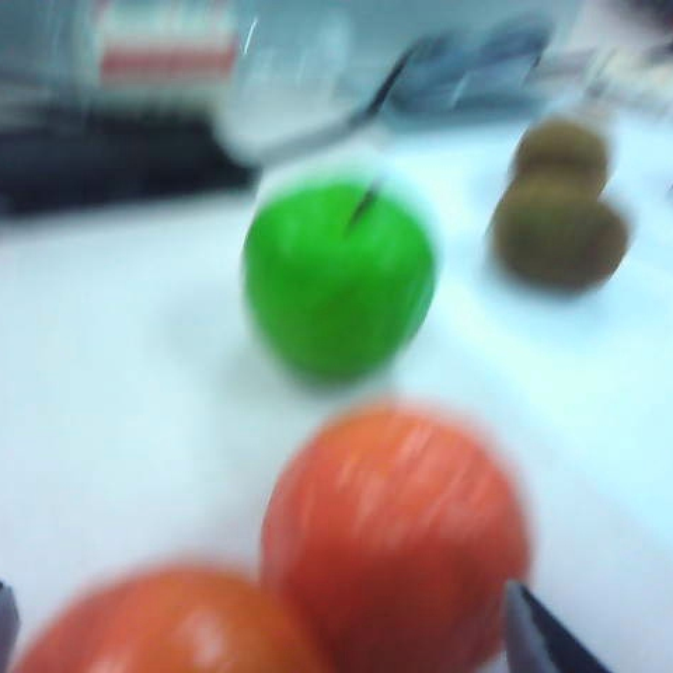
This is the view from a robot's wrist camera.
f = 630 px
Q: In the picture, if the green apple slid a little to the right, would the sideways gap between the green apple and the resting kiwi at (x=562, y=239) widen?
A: No.
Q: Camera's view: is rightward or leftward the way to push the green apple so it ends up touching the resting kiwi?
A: Rightward.
